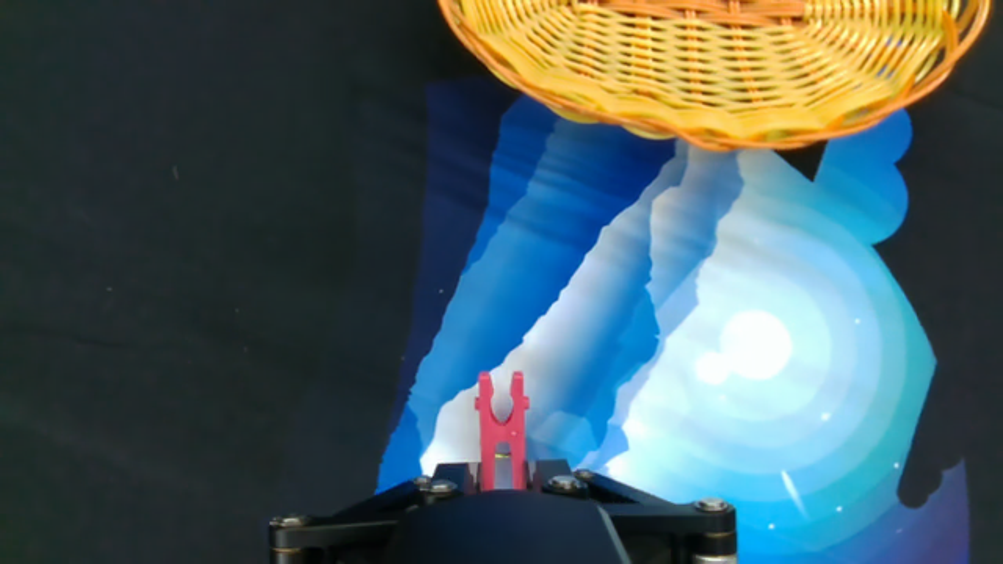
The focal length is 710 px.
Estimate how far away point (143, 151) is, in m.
0.30
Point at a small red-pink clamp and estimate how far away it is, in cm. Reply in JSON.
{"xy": [502, 422], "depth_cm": 29.2}
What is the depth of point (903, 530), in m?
0.29
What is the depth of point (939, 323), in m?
0.30
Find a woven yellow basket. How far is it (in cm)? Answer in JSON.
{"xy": [707, 71], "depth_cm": 30.3}
